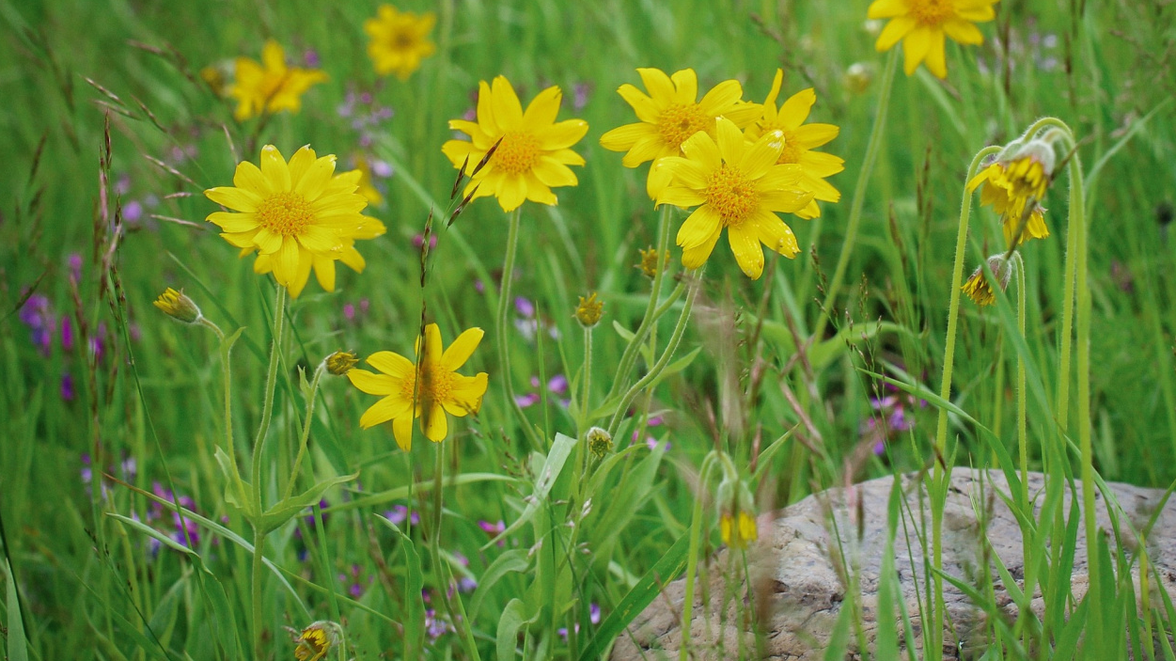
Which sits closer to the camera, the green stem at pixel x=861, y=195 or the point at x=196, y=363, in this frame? The green stem at pixel x=861, y=195 is the nearer one.
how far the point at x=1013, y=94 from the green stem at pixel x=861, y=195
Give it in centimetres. roughly 16.9cm
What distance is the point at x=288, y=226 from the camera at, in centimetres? It's 36.6cm away.
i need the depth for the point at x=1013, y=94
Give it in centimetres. Looks like 57.1cm.
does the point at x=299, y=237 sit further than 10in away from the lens Yes.
